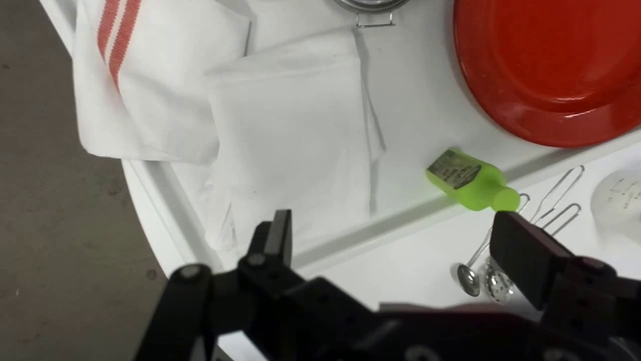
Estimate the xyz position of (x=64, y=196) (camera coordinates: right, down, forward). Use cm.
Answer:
(-74.1, 4.4, 106.3)

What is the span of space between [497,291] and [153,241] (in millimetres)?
390

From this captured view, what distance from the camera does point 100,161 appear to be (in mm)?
1038

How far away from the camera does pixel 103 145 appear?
12.69 inches

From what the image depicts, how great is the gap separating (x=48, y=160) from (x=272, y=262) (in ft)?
3.886

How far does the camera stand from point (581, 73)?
0.366 meters

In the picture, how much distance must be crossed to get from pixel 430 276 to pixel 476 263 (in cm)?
5.6

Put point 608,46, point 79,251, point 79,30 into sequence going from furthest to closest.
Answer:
point 79,251 → point 608,46 → point 79,30

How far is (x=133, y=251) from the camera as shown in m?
1.125

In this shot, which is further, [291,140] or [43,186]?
[43,186]

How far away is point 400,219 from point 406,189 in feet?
0.108

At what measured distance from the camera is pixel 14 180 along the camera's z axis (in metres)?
1.043

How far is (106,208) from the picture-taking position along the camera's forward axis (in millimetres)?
1079

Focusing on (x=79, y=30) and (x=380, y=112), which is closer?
(x=79, y=30)

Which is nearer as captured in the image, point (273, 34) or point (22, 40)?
point (273, 34)

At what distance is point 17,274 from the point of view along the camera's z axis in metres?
1.129

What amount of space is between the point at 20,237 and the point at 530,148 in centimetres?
133.2

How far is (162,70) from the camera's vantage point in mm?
308

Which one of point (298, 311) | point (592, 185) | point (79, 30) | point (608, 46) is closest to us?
point (298, 311)

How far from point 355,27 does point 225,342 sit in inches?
14.95

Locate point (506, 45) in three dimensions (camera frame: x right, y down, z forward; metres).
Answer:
(0.177, -0.130, 0.352)

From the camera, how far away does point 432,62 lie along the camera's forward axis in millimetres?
363

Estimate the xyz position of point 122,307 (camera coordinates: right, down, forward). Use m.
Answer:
(-0.639, 0.406, 1.187)
